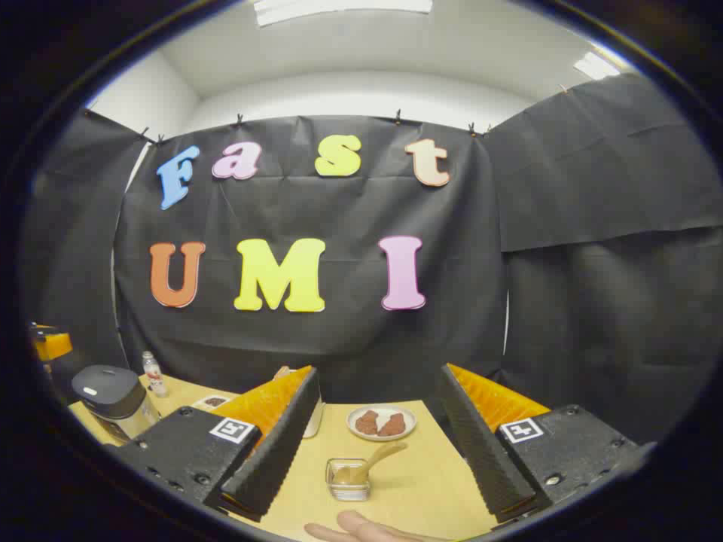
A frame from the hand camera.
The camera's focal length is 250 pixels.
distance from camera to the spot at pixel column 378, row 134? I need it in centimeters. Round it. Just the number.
102

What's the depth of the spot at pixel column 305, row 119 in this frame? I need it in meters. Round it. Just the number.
0.98

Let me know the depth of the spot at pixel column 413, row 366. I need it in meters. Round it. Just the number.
0.86

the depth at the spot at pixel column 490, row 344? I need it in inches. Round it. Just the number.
34

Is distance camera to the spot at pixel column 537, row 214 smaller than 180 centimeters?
yes

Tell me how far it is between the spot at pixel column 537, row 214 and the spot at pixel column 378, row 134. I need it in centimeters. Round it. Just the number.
85

